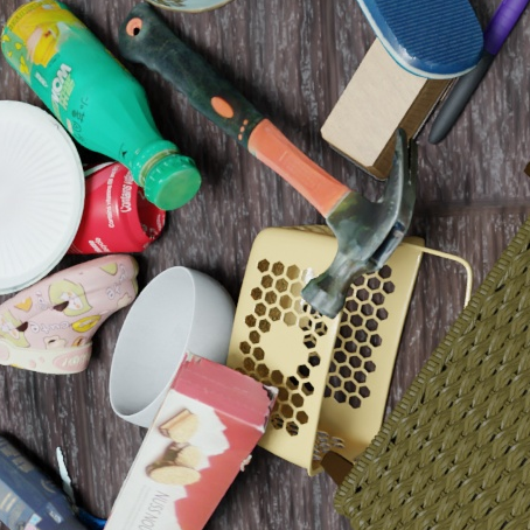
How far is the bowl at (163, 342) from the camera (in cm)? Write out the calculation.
Edges: (108, 395), (230, 294)
Physical size ≈ 13.0 cm
Size in the image = √((230 − 108)² + (395 − 294)²) = 158 px
Focal length ≈ 1070 px
Distance = focal length × physical size / size in the image = 1070 × 13.0 / 158 = 88.0 cm
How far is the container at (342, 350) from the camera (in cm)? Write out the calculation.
Edges: (312, 225), (312, 475)
Physical size ≈ 19.4 cm
Size in the image = 475 − 225 = 250 px
Distance = focal length × physical size / size in the image = 1070 × 19.4 / 250 = 83.0 cm
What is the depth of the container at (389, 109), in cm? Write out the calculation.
Edges: (441, 79), (380, 180)
Physical size ≈ 9.0 cm
Size in the image = √((441 − 380)² + (180 − 79)²) = 118 px
Distance = focal length × physical size / size in the image = 1070 × 9.0 / 118 = 81.6 cm
